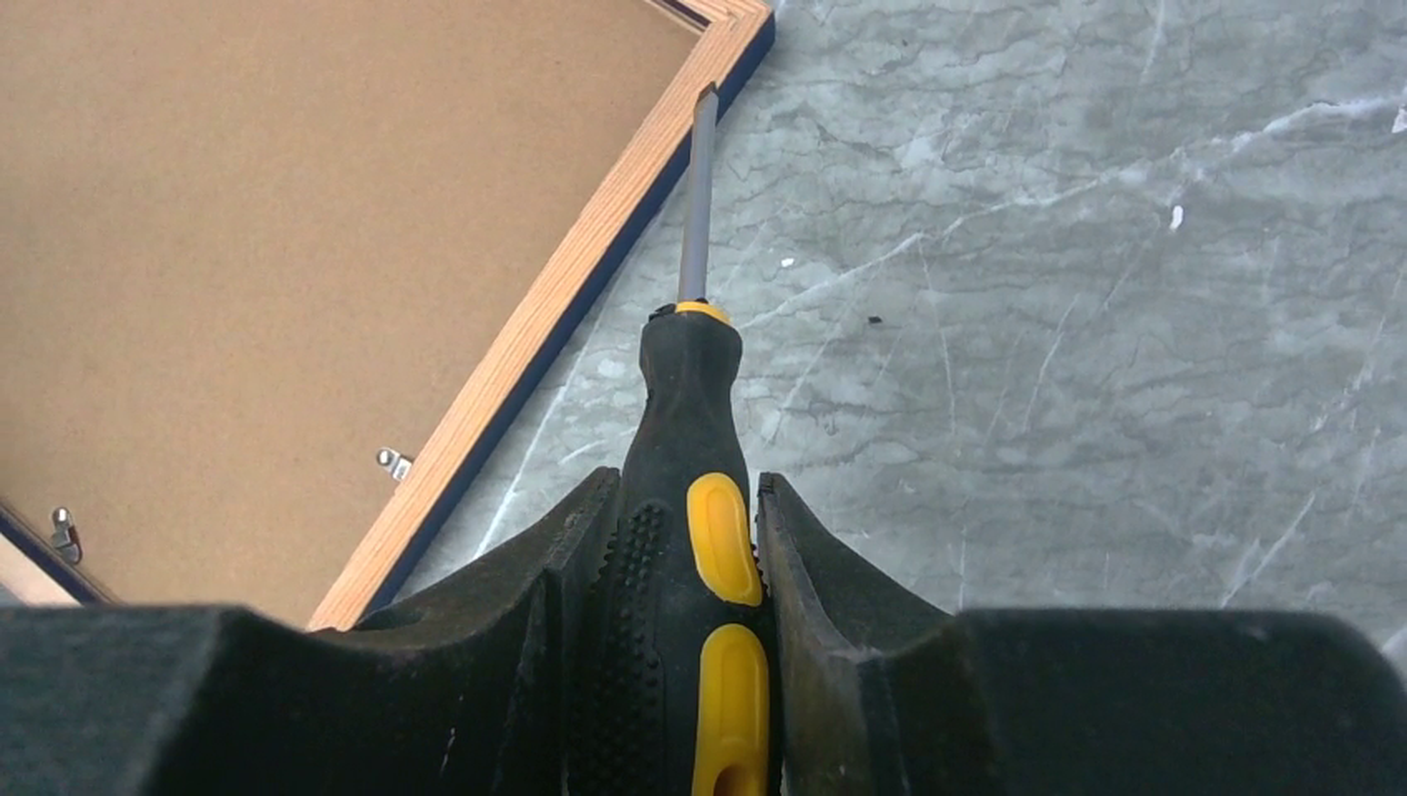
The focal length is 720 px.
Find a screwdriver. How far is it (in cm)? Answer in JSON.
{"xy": [676, 708], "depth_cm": 9.2}
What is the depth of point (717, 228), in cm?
25.9
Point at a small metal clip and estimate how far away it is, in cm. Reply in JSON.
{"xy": [65, 534], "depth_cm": 28.3}
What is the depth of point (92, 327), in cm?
28.4
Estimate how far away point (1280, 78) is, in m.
0.234
